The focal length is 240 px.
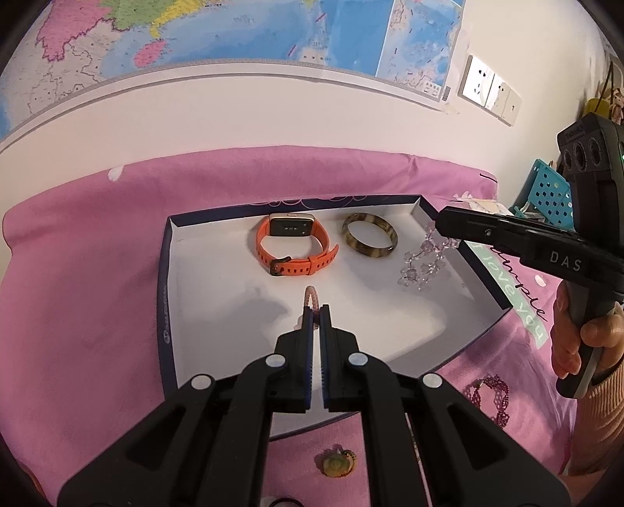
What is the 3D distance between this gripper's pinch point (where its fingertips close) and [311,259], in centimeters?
7.0

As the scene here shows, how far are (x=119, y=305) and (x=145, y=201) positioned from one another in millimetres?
144

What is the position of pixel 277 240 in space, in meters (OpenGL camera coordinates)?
(-0.035, 0.011, -0.227)

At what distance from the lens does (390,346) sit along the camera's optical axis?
171 mm

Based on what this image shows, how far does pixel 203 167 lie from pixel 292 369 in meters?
0.255

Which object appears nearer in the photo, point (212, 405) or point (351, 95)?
point (212, 405)

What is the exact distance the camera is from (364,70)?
240 mm

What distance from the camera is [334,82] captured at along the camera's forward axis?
24.5 cm

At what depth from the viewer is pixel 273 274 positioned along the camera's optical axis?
0.644 ft

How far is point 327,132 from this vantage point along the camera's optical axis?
0.970 feet

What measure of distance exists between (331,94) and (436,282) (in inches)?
10.11

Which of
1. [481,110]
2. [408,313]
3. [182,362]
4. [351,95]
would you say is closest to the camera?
[182,362]

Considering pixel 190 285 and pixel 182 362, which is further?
pixel 190 285

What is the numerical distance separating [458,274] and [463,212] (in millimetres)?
138

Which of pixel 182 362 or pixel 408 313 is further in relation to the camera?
pixel 408 313

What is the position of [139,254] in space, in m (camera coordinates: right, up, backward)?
(-0.169, -0.003, -0.188)

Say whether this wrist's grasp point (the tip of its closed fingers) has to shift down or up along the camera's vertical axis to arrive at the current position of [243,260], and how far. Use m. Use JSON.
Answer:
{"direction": "up", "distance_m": 0.027}

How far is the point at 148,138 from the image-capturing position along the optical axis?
0.211 meters

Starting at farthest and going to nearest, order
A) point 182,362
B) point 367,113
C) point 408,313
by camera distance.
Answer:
point 367,113
point 408,313
point 182,362

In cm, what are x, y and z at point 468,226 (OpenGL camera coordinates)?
(10.1, 1.7, -13.3)

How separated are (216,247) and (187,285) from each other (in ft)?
0.153

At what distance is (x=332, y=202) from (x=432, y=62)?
0.283 m

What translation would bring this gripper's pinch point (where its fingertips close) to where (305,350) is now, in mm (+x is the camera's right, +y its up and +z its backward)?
(-3, -3, 43)

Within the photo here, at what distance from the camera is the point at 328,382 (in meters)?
0.071

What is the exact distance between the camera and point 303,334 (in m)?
0.098

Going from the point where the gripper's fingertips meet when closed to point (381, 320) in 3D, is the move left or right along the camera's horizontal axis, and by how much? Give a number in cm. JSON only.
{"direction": "right", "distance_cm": 5.6}

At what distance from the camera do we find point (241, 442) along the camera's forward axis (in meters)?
0.043
